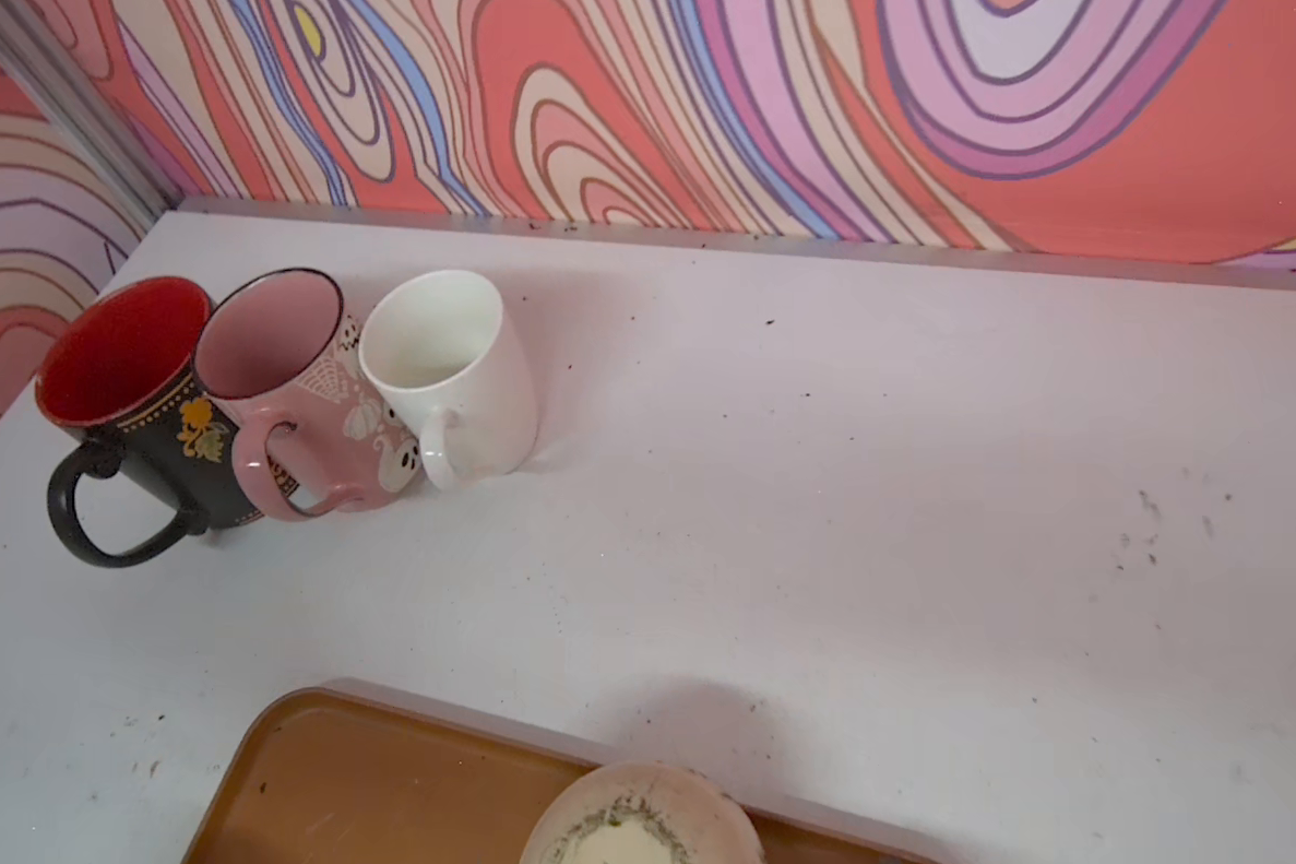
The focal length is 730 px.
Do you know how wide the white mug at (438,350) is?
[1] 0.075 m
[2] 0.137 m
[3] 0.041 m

[1]

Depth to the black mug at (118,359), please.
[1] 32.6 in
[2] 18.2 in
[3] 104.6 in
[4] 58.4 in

[2]

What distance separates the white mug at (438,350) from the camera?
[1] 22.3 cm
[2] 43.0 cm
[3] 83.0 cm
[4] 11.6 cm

[2]

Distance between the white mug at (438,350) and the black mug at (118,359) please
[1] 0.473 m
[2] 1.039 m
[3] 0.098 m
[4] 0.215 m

[4]

